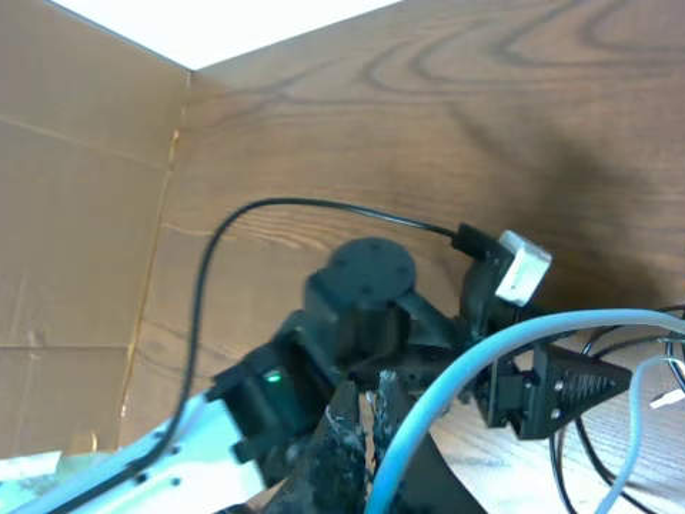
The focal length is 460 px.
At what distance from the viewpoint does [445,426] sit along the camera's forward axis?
1.576 feet

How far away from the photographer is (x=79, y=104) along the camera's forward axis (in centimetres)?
83.4

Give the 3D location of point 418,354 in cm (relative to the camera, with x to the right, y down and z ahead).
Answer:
(5.3, 6.8, 32.0)

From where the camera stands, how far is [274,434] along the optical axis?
0.938 ft

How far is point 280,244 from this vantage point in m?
0.701

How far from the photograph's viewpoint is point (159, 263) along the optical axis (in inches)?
37.40

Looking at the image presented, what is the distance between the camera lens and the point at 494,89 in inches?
19.55

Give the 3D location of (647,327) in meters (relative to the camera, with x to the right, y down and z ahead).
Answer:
(0.251, 0.058, 0.371)

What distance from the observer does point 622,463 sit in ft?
1.211

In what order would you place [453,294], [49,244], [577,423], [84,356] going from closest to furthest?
[577,423]
[453,294]
[49,244]
[84,356]

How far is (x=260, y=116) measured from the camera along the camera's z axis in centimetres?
78.7

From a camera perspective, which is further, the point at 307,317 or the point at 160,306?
the point at 160,306

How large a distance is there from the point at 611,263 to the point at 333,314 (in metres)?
0.273

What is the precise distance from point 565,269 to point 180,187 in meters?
0.755

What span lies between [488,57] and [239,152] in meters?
0.461

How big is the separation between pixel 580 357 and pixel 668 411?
0.117 metres

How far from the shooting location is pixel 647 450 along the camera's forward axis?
1.180 feet

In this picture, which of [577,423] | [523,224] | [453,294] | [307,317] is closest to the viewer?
[307,317]

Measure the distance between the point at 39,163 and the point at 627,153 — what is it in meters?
0.872

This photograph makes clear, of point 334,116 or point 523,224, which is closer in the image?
point 523,224

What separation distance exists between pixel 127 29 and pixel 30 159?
28.7 cm

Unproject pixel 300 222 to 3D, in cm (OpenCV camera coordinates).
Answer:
(-6.1, -5.1, 67.8)

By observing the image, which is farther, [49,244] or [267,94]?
[49,244]
